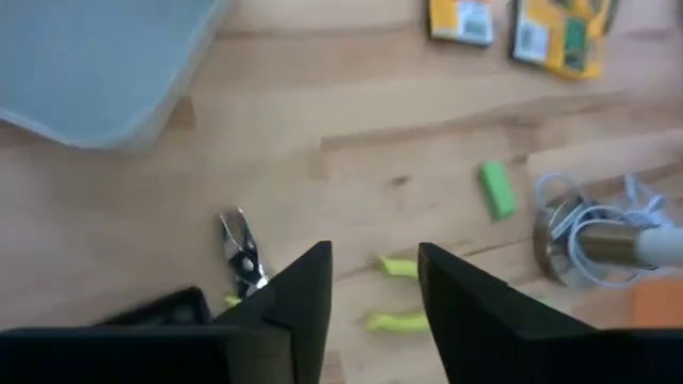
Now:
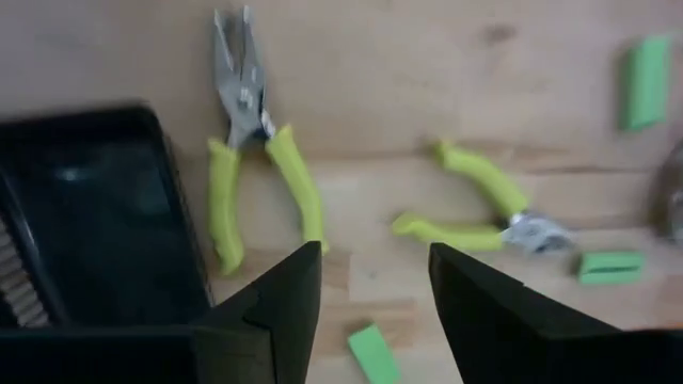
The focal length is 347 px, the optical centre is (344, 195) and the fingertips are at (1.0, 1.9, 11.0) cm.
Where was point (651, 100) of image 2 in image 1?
[505, 197]
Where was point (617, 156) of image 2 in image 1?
[501, 235]
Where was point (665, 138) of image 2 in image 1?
[524, 218]
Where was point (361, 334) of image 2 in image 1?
out of view
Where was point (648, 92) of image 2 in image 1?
[500, 193]
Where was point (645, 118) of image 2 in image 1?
[506, 209]
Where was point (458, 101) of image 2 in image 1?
[384, 227]
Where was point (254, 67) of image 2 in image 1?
[249, 240]
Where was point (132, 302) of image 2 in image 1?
out of view
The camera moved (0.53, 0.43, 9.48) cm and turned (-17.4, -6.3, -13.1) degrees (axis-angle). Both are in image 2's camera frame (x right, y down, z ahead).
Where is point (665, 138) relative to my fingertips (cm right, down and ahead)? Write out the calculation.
In image 1: (524, 218)
Lens distortion: small
Corrected for the turn = (524, 218) rotated by (17.4, 6.3, 13.1) degrees = (579, 159)
Disparity in x = 579 - 665 = -86 px
Pixels from centre = 579 - 344 = 235 px
Depth = (focal length * move right - pixels from centre * move ahead) / disparity = (347 * 0.53 - 235 * 9.48) / (-86) = (183.91 - 2227.8) / (-86) = -2043.89 / (-86) = 23.8 cm
Right of the camera ≈ 22.3 cm
Down from the camera ≈ -4.0 cm
From the fingertips = (right, down, depth) - fingertips = (22.3, -4.0, 23.8) - (1.0, 1.9, 11.0) = (21.3, -5.9, 12.8) cm
Between the fingers? no
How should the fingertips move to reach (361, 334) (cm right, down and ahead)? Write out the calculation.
In image 1: out of view, so can't triangulate
Depth ≈ 23.2 cm
Right of the camera = (x - centre x) * depth / focal length = (361 - 344) * 23.2 / 347 = 1.1 cm
Down from the camera = (y - centre y) * depth / focal length = (334 - 195) * 23.2 / 347 = 9.3 cm
From the fingertips = (right, down, depth) - fingertips = (1.1, 9.3, 23.2) - (1.0, 1.9, 11.0) = (0.1, 7.4, 12.2) cm
Between the fingers? no
